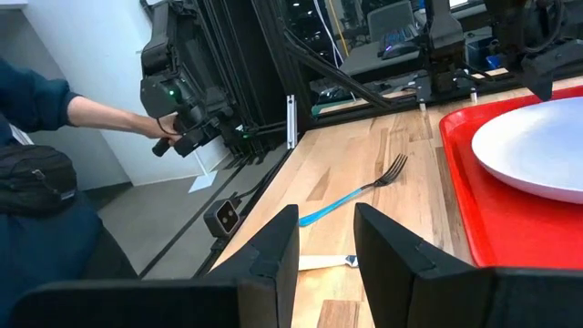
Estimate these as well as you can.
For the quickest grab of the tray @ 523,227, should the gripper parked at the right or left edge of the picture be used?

right

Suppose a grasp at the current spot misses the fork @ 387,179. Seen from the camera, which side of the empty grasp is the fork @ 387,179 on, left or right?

right

